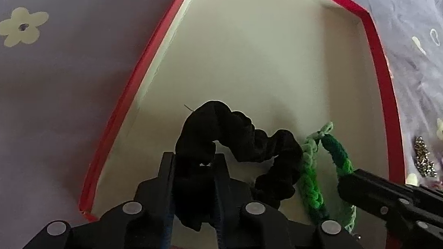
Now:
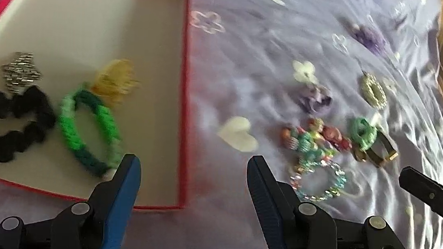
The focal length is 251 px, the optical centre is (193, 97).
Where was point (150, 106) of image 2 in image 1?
[362, 160]
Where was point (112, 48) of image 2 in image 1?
[322, 83]
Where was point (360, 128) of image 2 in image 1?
out of view
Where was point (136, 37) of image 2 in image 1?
[339, 74]
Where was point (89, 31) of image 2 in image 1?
[294, 55]
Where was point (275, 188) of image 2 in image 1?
on the gripper
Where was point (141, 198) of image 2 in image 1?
out of view
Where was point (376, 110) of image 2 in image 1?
out of view
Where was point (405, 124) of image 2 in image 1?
out of view
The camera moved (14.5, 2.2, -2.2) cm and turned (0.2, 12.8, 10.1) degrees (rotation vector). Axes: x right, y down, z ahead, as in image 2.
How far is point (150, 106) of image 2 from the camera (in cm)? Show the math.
Match in image 1: (362, 160)
Lens distortion: too large to triangulate
Depth ≈ 21.8 cm
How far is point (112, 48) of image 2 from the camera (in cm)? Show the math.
Match in image 1: (322, 83)
Lens distortion: too large to triangulate
Depth ≈ 24.2 cm
